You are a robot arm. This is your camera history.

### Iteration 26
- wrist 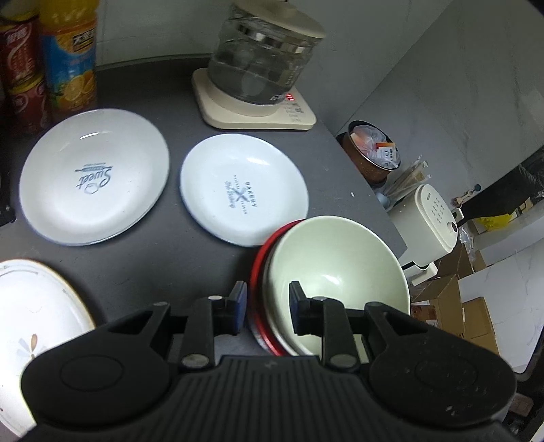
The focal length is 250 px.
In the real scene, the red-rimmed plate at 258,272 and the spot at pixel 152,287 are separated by 12.6 cm, point to point.
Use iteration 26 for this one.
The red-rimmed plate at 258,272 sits 21.2 cm from the camera.

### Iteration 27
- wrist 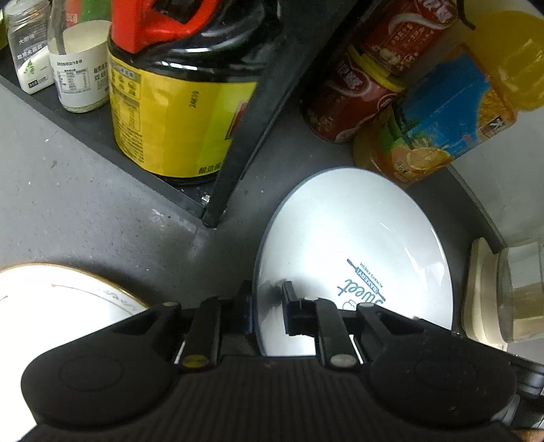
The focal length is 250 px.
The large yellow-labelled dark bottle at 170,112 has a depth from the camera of 9.4 cm.
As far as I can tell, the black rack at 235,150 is 9.4 cm from the camera.

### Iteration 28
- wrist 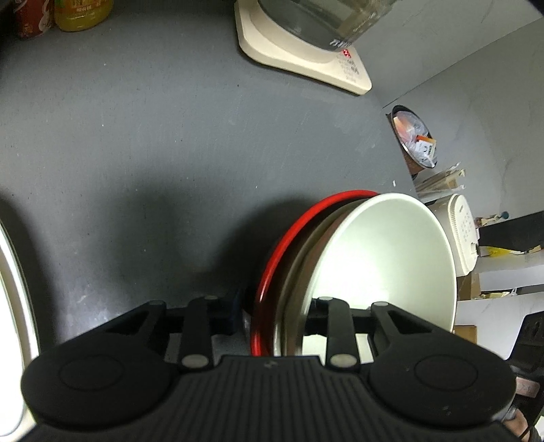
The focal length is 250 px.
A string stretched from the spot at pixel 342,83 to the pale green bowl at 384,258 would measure 25.9 cm.
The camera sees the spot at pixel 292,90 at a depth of 28.7 cm.
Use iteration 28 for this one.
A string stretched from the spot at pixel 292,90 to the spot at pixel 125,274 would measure 27.6 cm.
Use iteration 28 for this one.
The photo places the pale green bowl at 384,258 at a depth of 20.0 cm.
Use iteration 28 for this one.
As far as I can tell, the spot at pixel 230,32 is 26.4 cm from the camera.
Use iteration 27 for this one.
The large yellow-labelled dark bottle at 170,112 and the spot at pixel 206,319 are 8.4 cm apart.
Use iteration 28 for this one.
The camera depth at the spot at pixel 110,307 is 15.6 cm.
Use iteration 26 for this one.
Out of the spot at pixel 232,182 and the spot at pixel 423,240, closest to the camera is the spot at pixel 232,182.
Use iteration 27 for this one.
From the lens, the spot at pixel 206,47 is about 7.5 cm away.
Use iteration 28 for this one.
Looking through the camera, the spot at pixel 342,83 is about 31.2 cm away.
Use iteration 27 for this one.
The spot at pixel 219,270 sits 16.6 cm from the camera.
